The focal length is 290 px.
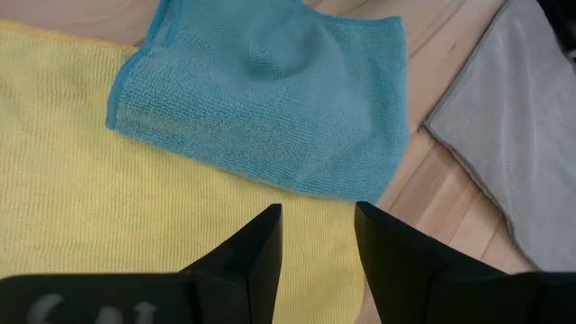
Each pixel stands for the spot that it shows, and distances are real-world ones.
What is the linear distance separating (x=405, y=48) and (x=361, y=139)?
0.315 feet

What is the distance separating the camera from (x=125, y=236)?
17.9 centimetres

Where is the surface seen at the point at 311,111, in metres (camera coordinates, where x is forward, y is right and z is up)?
(0.195, 0.014, 0.036)

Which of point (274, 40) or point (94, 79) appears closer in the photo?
point (94, 79)

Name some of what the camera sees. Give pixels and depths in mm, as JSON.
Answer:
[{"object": "yellow towel", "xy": [109, 207], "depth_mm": 178}]

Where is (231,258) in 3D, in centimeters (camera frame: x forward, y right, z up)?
(6.5, -1.3, -2.1)

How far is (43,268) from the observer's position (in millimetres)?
161

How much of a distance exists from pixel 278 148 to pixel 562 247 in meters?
0.401

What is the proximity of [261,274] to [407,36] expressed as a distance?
309mm

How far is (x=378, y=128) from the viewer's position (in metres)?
0.230

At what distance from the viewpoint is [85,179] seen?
0.572 feet

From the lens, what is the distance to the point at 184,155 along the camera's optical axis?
18.5 cm

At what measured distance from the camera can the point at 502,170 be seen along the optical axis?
32.4 cm

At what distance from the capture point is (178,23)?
19.0 cm

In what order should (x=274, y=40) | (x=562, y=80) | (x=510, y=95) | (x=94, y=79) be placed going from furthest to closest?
(x=562, y=80)
(x=510, y=95)
(x=274, y=40)
(x=94, y=79)

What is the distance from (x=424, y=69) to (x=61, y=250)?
1.113 ft

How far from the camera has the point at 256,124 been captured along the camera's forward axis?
18.1 centimetres

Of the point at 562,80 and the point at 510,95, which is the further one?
the point at 562,80
